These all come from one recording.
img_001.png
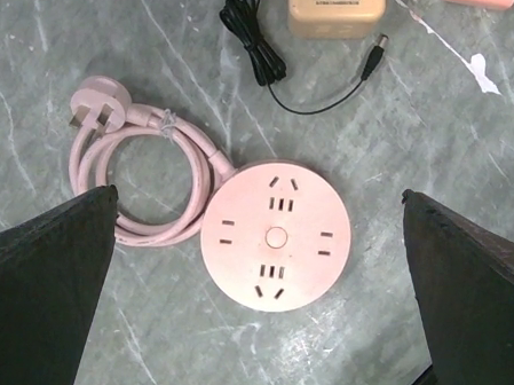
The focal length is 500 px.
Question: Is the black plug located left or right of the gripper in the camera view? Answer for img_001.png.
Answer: Right

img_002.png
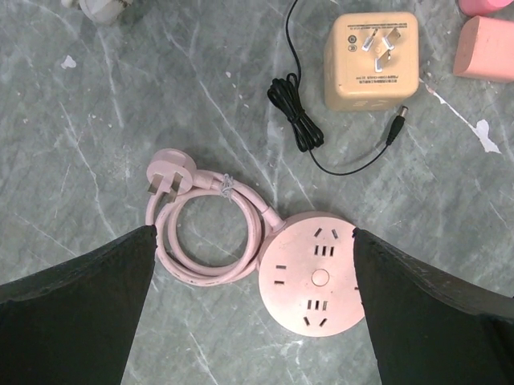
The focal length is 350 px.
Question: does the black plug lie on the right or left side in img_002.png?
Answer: Right

